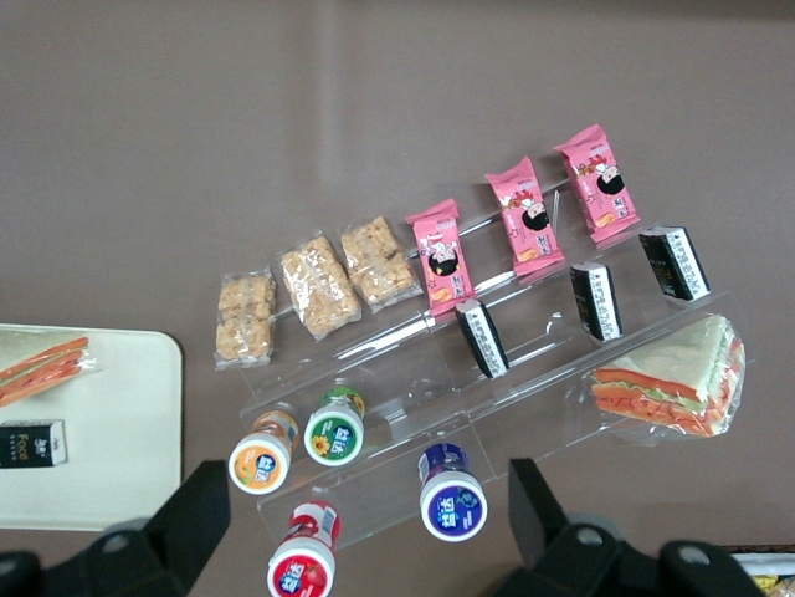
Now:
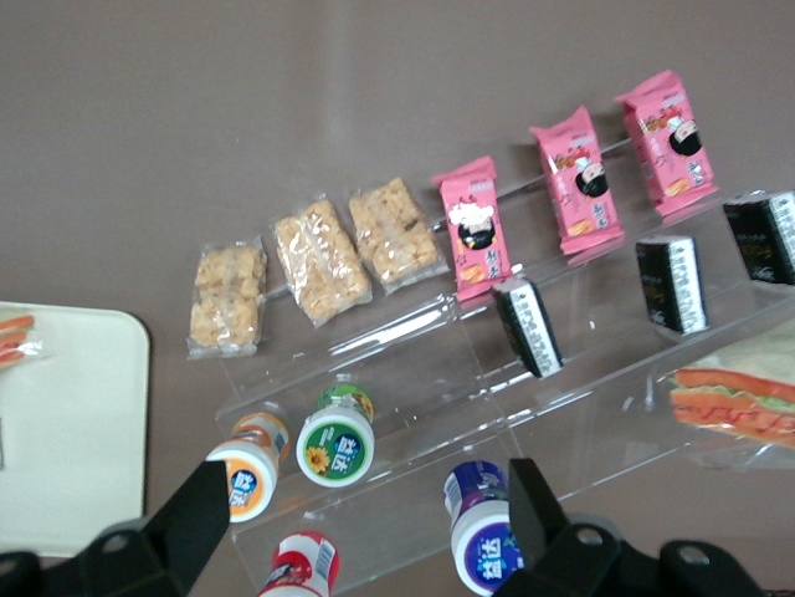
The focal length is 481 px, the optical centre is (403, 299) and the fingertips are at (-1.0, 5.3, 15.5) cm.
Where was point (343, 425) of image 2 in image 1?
[339, 419]
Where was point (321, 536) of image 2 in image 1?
[325, 504]
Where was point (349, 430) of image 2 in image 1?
[344, 422]
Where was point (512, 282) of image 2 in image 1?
[469, 304]
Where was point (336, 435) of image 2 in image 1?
[333, 427]
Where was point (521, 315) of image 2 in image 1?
[474, 330]
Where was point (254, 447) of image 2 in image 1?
[271, 437]
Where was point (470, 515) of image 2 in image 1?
[433, 482]
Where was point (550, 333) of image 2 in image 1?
[498, 344]
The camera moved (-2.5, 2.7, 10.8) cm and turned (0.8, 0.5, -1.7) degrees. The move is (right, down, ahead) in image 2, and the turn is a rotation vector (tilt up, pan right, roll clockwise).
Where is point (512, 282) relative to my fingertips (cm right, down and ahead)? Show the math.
Same point in image 1: (469, 304)
Lens distortion: small
Without the rotation = (469, 304) rotated by (-0.8, -0.5, 1.7) degrees = (464, 313)
Parallax in x = 464 - 512 = -48 px
Pixels from centre = 464 - 403 = 61 px
Depth = (focal length · move right - pixels from centre · move ahead) / parallax = (481 · (-2.5) - 61 · 10.8) / (-48) = (-1202.5 - 658.8) / (-48) = -1861.3 / (-48) = 38.8 cm
Right of the camera = (x - centre x) · depth / focal length = (512 - 403) · 38.8 / 481 = 8.8 cm
Down from the camera = (y - centre y) · depth / focal length = (282 - 299) · 38.8 / 481 = -1.4 cm
Offset = (right, down, depth) - fingertips = (8.8, -1.4, 38.8) - (-1.0, 5.3, 15.5) = (9.8, -6.7, 23.3) cm
Is that point where the fingertips would close? no
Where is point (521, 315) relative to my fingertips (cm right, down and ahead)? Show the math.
Same point in image 1: (474, 330)
Lens distortion: small
Without the rotation = (474, 330) rotated by (-0.8, -0.5, 1.7) degrees = (469, 339)
Parallax in x = 469 - 521 = -52 px
Pixels from centre = 469 - 403 = 66 px
Depth = (focal length · move right - pixels from centre · move ahead) / parallax = (481 · (-2.5) - 66 · 10.8) / (-52) = (-1202.5 - 712.8) / (-52) = -1915.3 / (-52) = 36.8 cm
Right of the camera = (x - centre x) · depth / focal length = (521 - 403) · 36.8 / 481 = 9.0 cm
Down from the camera = (y - centre y) · depth / focal length = (315 - 299) · 36.8 / 481 = 1.2 cm
Offset = (right, down, depth) - fingertips = (9.0, 1.2, 36.8) - (-1.0, 5.3, 15.5) = (10.0, -4.1, 21.3) cm
Is that point where the fingertips would close? no
